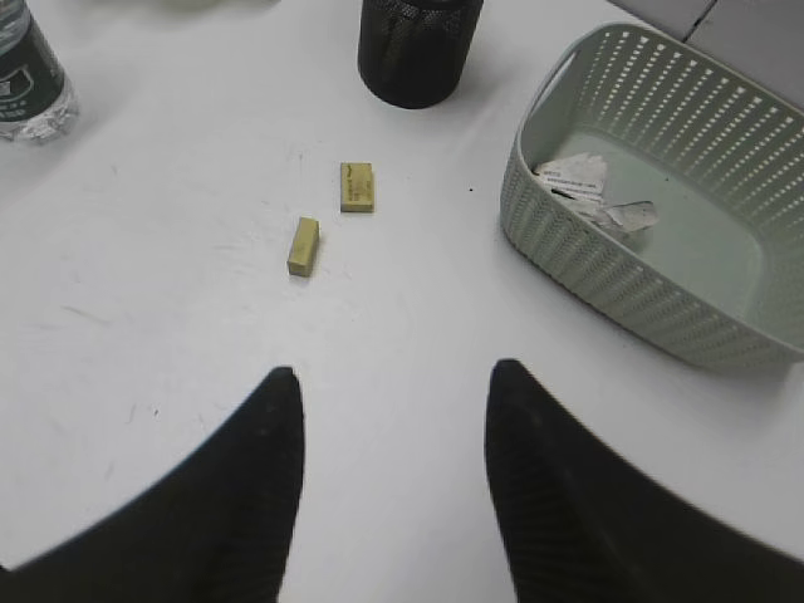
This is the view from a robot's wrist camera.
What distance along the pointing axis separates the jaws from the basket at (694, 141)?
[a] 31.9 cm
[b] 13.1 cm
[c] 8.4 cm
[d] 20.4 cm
a
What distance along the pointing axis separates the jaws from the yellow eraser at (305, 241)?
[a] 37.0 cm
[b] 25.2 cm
b
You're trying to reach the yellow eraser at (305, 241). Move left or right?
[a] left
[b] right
a
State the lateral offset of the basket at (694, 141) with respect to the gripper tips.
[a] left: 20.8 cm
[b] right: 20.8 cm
b
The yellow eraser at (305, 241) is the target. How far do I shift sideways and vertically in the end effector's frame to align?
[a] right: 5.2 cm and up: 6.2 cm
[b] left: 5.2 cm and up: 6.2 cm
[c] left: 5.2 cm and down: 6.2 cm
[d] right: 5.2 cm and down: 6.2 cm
c
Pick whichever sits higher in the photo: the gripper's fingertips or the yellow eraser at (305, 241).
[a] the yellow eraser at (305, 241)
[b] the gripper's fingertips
a
